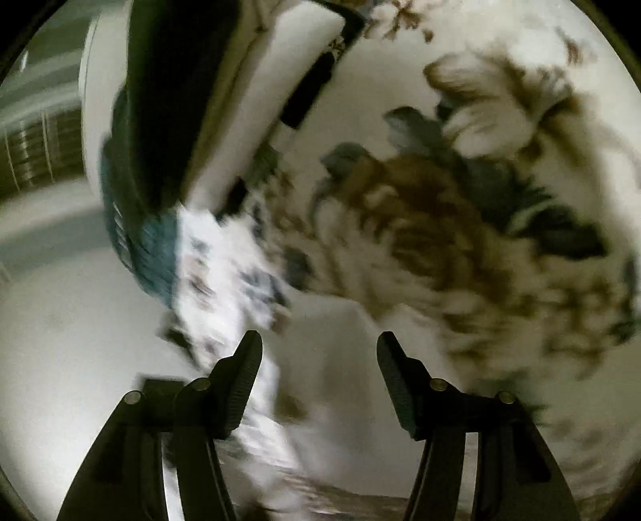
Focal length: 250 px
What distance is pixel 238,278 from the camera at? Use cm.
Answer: 35.5 cm
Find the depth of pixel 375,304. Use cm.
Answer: 18.0 cm
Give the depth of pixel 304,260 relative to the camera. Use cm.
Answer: 23.1 cm
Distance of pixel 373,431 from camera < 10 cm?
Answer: No
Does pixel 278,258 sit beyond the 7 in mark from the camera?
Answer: Yes
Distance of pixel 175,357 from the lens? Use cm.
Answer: 162.4 cm
